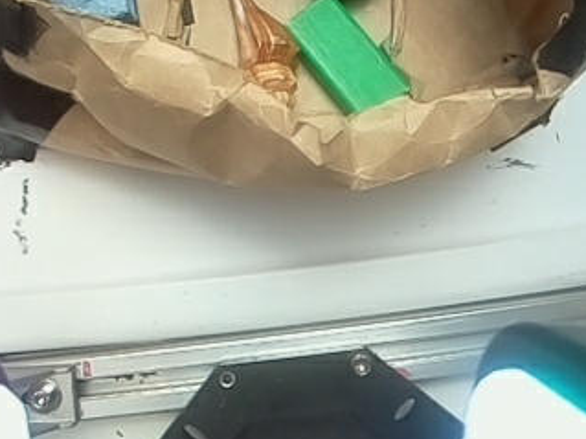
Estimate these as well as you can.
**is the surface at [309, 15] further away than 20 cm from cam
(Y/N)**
Y

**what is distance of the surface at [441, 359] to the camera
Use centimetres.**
The surface at [441, 359] sits about 30.4 cm away.

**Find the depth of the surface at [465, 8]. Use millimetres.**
300 mm or so.

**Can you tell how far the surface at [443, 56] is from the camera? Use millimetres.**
Close to 301 mm.

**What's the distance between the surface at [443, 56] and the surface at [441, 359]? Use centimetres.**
Just about 14.8 cm.

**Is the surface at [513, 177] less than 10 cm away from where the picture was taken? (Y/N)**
N

